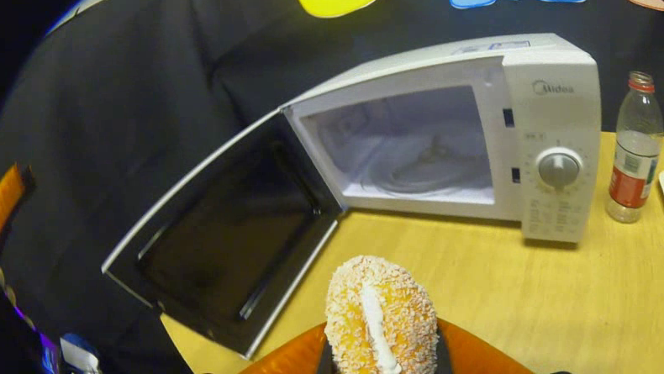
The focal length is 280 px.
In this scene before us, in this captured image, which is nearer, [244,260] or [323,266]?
[244,260]

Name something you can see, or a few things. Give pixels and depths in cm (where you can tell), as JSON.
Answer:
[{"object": "wooden desk", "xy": [600, 298], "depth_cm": 15.5}, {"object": "microwave oven", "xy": [482, 139]}, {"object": "bottle", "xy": [634, 155]}, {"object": "food", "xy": [379, 341], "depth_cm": 9.4}]

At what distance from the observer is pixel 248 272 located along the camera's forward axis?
0.34 meters

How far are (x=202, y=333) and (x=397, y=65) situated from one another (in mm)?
423

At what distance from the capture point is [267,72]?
0.84 metres

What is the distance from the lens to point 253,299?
0.33m

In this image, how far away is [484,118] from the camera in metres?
0.23

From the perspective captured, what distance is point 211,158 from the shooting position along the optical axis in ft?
1.07

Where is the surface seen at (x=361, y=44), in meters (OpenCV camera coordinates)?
(0.062, -0.463, 0.667)

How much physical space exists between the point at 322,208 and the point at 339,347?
1.161 ft

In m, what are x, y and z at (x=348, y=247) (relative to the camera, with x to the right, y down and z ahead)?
(0.024, 0.108, 0.417)

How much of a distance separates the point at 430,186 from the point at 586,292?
0.913ft

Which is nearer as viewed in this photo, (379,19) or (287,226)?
(287,226)

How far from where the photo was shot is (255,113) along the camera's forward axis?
0.93 metres

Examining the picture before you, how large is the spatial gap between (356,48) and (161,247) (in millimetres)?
720

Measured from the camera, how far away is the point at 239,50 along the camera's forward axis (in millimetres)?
828

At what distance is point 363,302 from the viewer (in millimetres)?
108

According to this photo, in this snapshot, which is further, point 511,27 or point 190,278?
point 511,27
